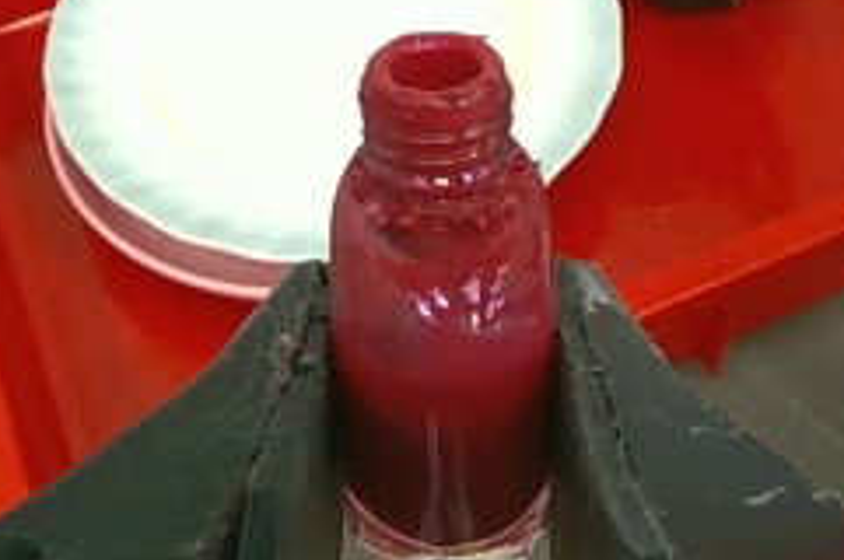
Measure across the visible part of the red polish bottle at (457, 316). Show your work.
True size ~ 1.9 cm
Edge pixels: (330, 316), (555, 316)
Size in pixels = 555 - 330 = 225 px
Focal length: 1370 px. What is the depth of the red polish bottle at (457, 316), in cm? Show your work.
Depth = focal length * true size / size in pixels = 1370 * 1.9 / 225 = 11.6 cm
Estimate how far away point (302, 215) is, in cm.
46.0
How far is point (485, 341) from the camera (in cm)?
11.2
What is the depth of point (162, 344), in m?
0.47
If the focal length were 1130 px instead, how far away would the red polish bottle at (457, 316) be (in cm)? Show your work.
Depth = focal length * true size / size in pixels = 1130 * 1.9 / 225 = 9.5 cm
